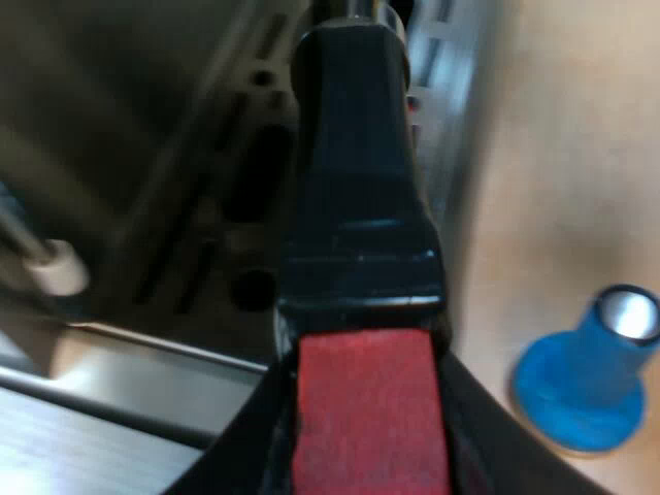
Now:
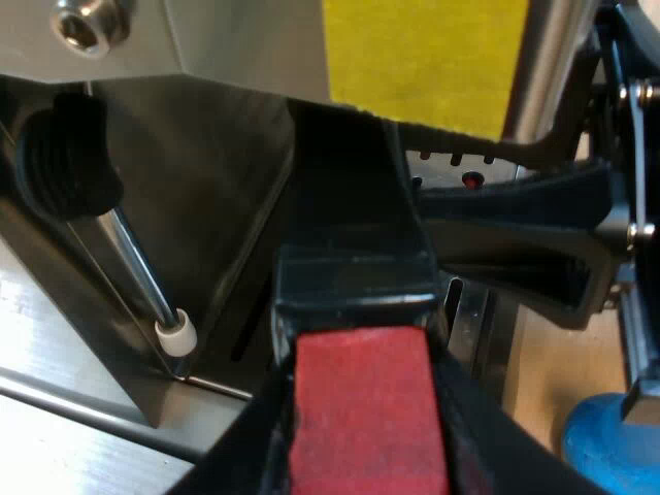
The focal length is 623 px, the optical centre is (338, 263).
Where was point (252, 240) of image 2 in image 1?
[166, 174]
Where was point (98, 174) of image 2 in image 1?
out of view
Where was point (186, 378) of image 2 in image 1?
[83, 325]
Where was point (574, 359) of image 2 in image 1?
[531, 298]
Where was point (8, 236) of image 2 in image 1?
out of view
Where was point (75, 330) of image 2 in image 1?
out of view
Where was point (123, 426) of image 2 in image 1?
[12, 378]
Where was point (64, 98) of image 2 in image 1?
out of view
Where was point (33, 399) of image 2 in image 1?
out of view
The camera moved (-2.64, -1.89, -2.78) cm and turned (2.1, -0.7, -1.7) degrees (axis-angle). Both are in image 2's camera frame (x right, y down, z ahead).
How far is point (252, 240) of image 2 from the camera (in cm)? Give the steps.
Match in image 1: (166, 174)
Lens distortion: small
Corrected for the turn = (166, 174) rotated by (-2.1, 0.7, 1.7) degrees = (177, 193)
Disparity in x = 177 − 252 = -75 px
Pixels from centre = 177 − 338 = -161 px
Depth = (focal length × move right − pixels from centre × move ahead) / disparity = (623 × (-2.64) − (-161) × (-2.78)) / (-75) = (-1644.72 − 447.58) / (-75) = -2092.3 / (-75) = 27.9 cm
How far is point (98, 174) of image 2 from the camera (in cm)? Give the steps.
Match in image 1: out of view, so can't triangulate
Depth ≈ 15.5 cm
